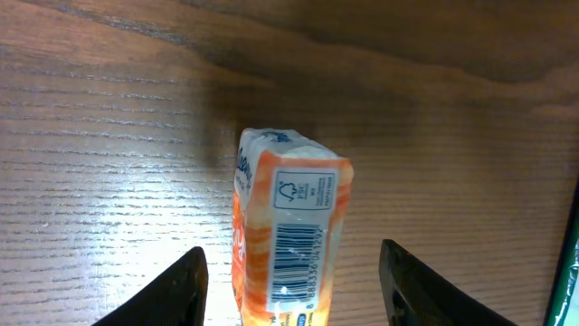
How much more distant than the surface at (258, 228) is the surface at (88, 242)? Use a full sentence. Relative to the camera, the surface at (88, 242) is deeper than the surface at (258, 228) by 4.4 cm.
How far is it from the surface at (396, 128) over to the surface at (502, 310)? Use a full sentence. The distance separating the surface at (396, 128) and the surface at (502, 310) is roughly 14.6 cm.
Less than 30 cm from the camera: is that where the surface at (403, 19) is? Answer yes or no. yes
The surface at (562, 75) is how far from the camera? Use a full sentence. From the lens, the surface at (562, 75) is about 15.2 cm away.
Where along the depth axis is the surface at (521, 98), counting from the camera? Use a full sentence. The surface at (521, 98) appears at a camera distance of 15.0 cm.
